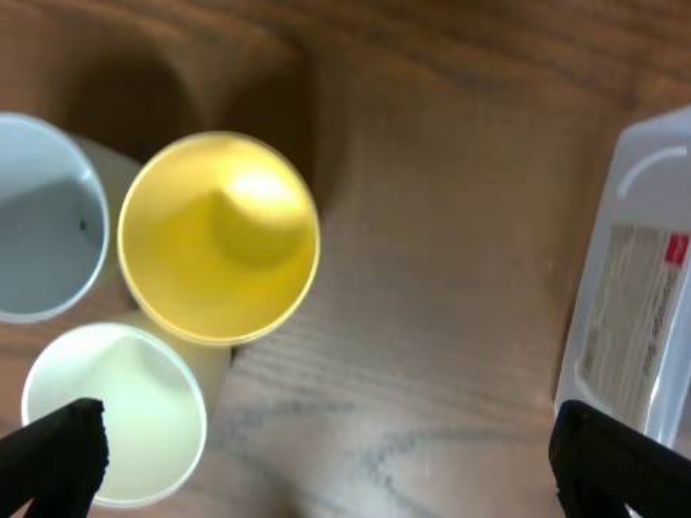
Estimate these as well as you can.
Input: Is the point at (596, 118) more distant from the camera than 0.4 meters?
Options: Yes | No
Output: No
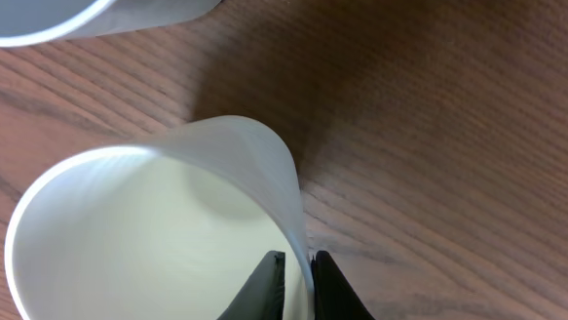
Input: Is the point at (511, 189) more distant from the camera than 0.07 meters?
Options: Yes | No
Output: Yes
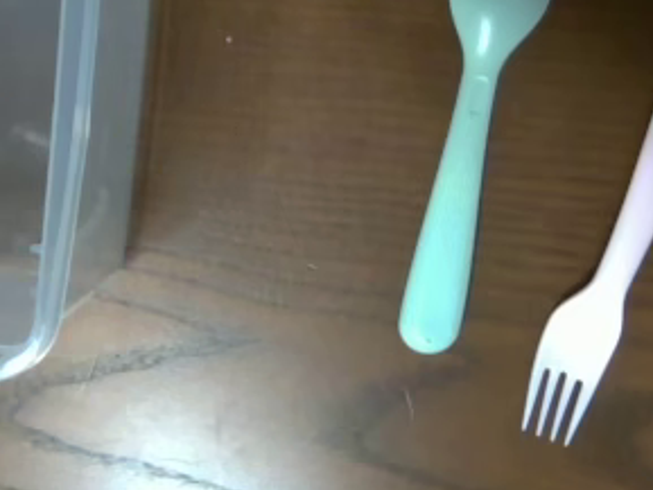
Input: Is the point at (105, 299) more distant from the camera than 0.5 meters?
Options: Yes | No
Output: No
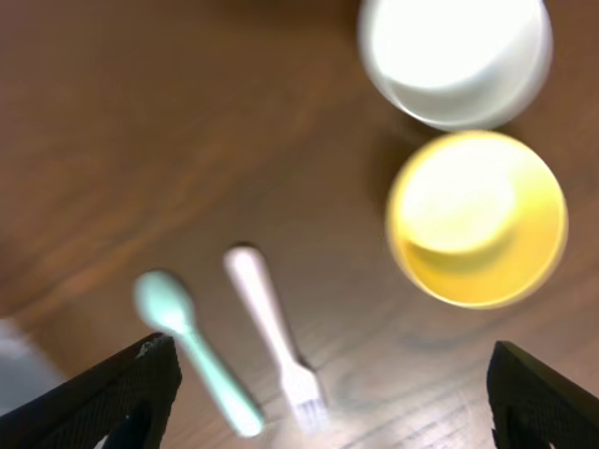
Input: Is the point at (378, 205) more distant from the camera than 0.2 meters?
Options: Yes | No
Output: Yes
